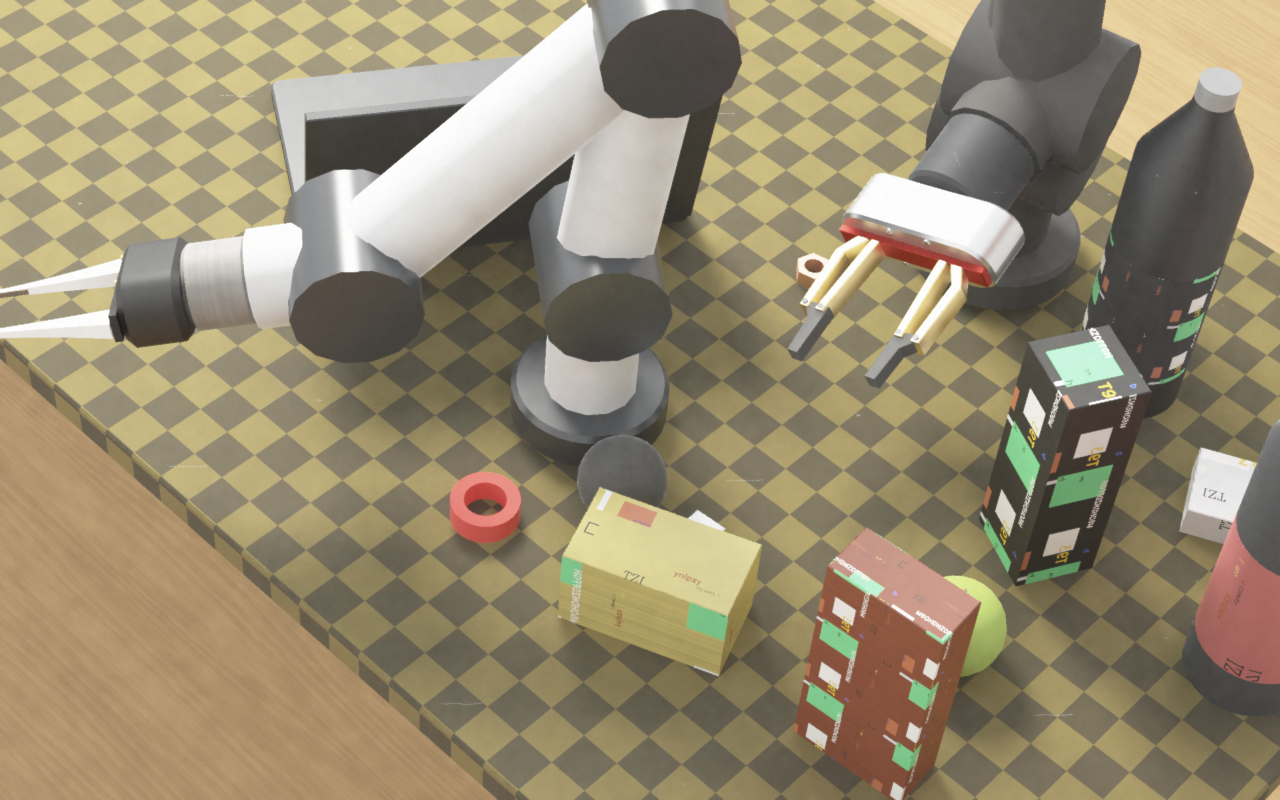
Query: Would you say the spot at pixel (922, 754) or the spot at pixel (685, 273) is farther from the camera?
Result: The spot at pixel (685, 273).
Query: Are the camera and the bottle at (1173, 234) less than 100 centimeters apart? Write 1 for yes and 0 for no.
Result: 0
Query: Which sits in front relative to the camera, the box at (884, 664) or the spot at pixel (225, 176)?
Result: The box at (884, 664).
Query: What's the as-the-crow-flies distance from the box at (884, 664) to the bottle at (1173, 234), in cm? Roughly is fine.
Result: 42 centimeters.
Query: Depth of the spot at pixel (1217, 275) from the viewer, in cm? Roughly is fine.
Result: 180 centimeters.
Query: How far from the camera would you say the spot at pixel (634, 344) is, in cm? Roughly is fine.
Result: 173 centimeters.
